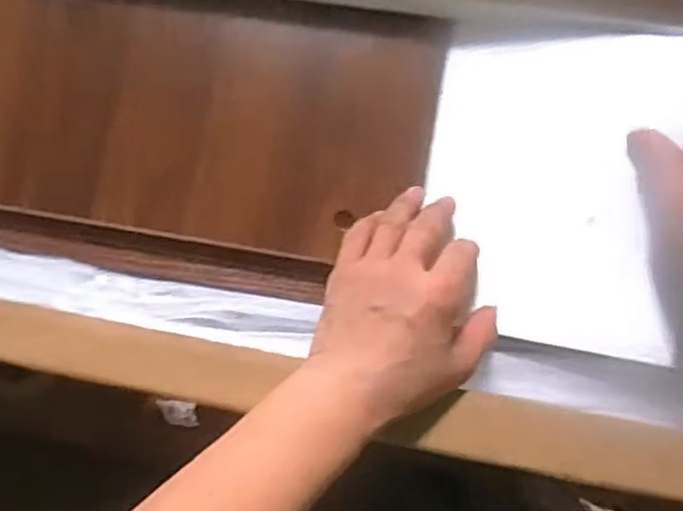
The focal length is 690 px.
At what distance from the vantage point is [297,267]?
18.17 inches

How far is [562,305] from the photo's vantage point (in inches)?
17.46

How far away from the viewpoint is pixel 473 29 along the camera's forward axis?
1.549 feet

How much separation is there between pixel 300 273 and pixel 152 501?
195 millimetres

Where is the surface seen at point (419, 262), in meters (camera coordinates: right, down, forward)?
(0.042, 0.005, 0.384)

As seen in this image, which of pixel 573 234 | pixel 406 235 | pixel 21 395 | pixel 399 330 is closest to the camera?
pixel 399 330

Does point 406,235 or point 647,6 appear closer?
point 406,235

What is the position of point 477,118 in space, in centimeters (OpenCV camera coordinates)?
(8.7, -8.9, 46.6)

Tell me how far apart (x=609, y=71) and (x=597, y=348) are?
174mm

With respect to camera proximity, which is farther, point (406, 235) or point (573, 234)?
point (573, 234)

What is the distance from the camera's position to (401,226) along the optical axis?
0.406 meters

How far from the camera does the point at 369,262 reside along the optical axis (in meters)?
0.391

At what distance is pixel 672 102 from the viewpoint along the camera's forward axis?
455mm

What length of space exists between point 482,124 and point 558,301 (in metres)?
0.123

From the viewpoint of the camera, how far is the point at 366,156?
0.467 metres

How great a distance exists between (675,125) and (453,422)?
0.767ft

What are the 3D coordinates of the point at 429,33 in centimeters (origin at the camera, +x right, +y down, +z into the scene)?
(5.7, -14.7, 47.7)

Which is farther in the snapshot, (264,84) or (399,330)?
(264,84)

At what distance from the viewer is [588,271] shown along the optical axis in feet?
1.454

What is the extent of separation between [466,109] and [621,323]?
0.543ft

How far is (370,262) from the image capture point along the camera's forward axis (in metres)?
0.390

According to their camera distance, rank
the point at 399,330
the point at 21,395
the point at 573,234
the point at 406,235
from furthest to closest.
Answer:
the point at 21,395 → the point at 573,234 → the point at 406,235 → the point at 399,330

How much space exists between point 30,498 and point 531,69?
1137 mm
